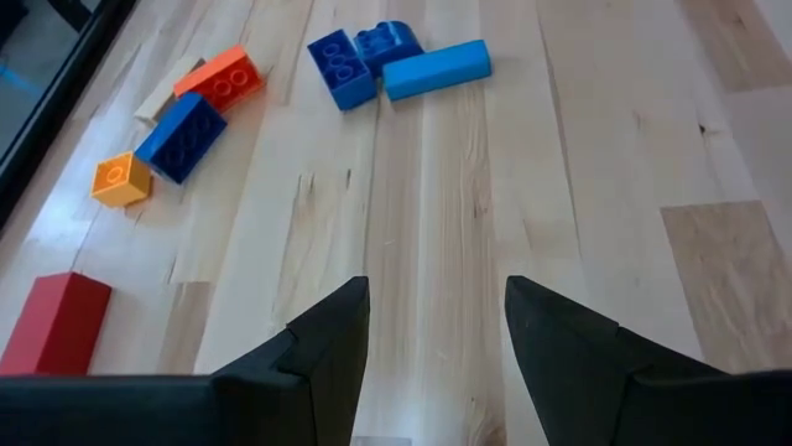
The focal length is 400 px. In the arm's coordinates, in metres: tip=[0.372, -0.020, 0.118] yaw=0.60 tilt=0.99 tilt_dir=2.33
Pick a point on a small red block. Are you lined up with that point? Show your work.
Small red block: pixel (58, 323)
Where the gripper would land if lowered straight down: (473, 390)
Offset right in the image ≈ -0.239 m
Offset up in the image ≈ 0.042 m
Image right, in the arm's axes = (cos(yaw), sin(yaw)) = (cos(0.60), sin(0.60)) = (0.825, 0.565)
Image up, in the arm's axes = (-sin(yaw), cos(yaw)) = (-0.565, 0.825)
Move = offset right × image right + offset up × image up = -0.239 × (0.825, 0.565) + 0.042 × (-0.565, 0.825) = (-0.221, -0.100) m
Target = tip + move = (0.372, -0.020) + (-0.221, -0.100) = (0.151, -0.120) m
Length of the move = √((-0.221)² + (-0.100)²) = 0.243 m
Lined up (within 0.02 m)? 0.243 ≥ 0.02, so no
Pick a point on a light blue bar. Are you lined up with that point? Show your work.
Light blue bar: pixel (441, 68)
Where the gripper would land if lowered straight down: (473, 390)
Offset right in the image ≈ 0.003 m
Offset up in the image ≈ 0.205 m
Image right, in the arm's axes = (cos(yaw), sin(yaw)) = (cos(0.60), sin(0.60)) = (0.825, 0.565)
Image up, in the arm's axes = (-sin(yaw), cos(yaw)) = (-0.565, 0.825)
Move = offset right × image right + offset up × image up = 0.003 × (0.825, 0.565) + 0.205 × (-0.565, 0.825) = (-0.113, 0.171) m
Target = tip + move = (0.372, -0.020) + (-0.113, 0.171) = (0.259, 0.151) m
Length of the move = √((-0.113)² + 0.171²) = 0.205 m
Lined up (within 0.02 m)? 0.205 ≥ 0.02, so no
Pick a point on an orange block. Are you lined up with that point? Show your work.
Orange block: pixel (227, 79)
Where the gripper would land if lowered straight down: (473, 390)
Offset right in the image ≈ -0.169 m
Offset up in the image ≈ 0.238 m
Image right, in the arm's axes = (cos(yaw), sin(yaw)) = (cos(0.60), sin(0.60)) = (0.825, 0.565)
Image up, in the arm's axes = (-sin(yaw), cos(yaw)) = (-0.565, 0.825)
Move = offset right × image right + offset up × image up = -0.169 × (0.825, 0.565) + 0.238 × (-0.565, 0.825) = (-0.274, 0.101) m
Target = tip + move = (0.372, -0.020) + (-0.274, 0.101) = (0.098, 0.081) m
Length of the move = √((-0.274)² + 0.101²) = 0.292 m
Lined up (within 0.02 m)? 0.292 ≥ 0.02, so no
